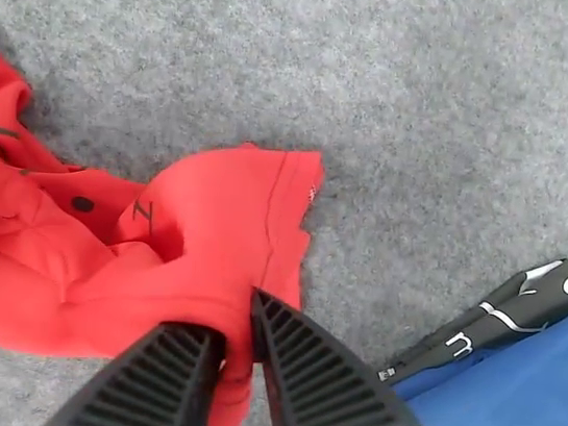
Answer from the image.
**Question:** how far away is the surface at column 63, row 420 from the camera in this shot
1: 45 millimetres
2: 145 millimetres
3: 81 millimetres
**Answer:** 3

**Question:** What distance is the surface at column 162, row 95 from the camera at?
1: 254 millimetres
2: 166 millimetres
**Answer:** 1

**Question:** Tell me: the surface at column 151, row 17 or the surface at column 539, row 130, which is nearer the camera?
1: the surface at column 151, row 17
2: the surface at column 539, row 130
**Answer:** 1

**Question:** At what distance from the camera does the surface at column 405, row 235 appear?
1: 185 millimetres
2: 289 millimetres
3: 452 millimetres
4: 708 millimetres
**Answer:** 2

**Question:** What's the depth to the surface at column 416, row 300?
1: 292 millimetres
2: 199 millimetres
**Answer:** 1

**Question:** Let me check the distance from the surface at column 162, row 95 to the surface at column 63, row 420.
1: 202 millimetres
2: 93 millimetres
**Answer:** 1

